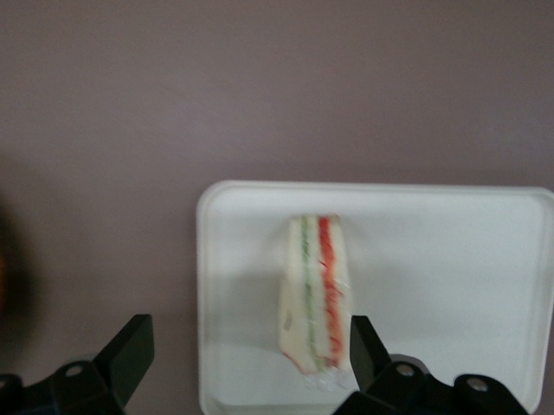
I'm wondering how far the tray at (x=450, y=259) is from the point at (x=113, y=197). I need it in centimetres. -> 35.6
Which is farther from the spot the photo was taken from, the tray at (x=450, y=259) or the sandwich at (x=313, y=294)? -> tray
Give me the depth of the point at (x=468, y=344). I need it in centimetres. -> 37.3
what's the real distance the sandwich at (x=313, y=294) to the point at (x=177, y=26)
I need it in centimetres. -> 28.1
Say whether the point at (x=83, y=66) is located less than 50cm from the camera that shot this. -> Yes
